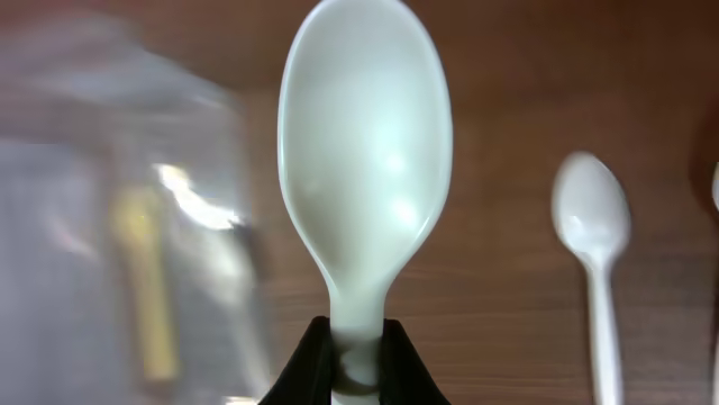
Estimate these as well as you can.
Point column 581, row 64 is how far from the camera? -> approximately 20.9 cm
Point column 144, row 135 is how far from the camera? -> approximately 29.0 cm
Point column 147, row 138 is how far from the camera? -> approximately 28.9 cm
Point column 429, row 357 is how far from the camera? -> approximately 24.3 cm
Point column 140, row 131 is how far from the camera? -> approximately 29.1 cm
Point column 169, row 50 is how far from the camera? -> approximately 28.0 cm
